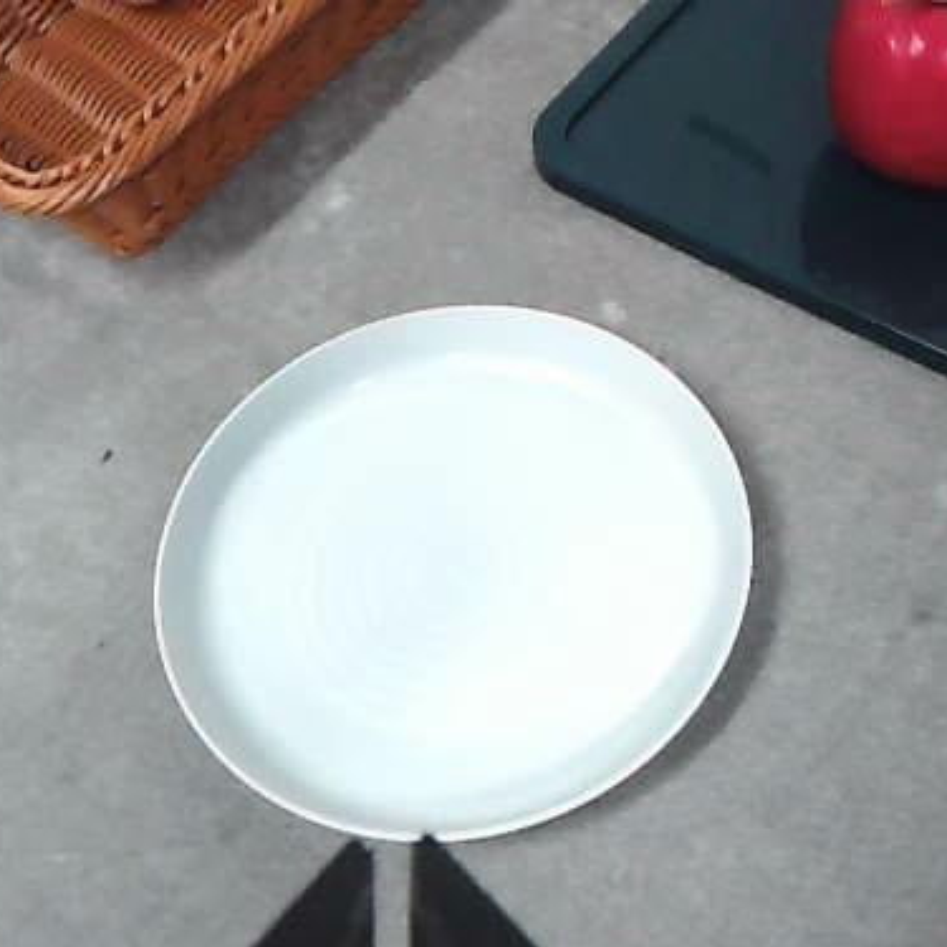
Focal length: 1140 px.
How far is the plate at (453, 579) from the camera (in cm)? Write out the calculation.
True size: about 18.5 cm
Edge pixels: (157, 573), (748, 573)
Apparent size = 748 - 157 = 591 px
Distance from the camera = focal length * true size / apparent size = 1140 * 18.5 / 591 = 35.7 cm
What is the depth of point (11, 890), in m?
0.35
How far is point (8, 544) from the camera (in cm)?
41.1
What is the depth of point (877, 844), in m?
0.31
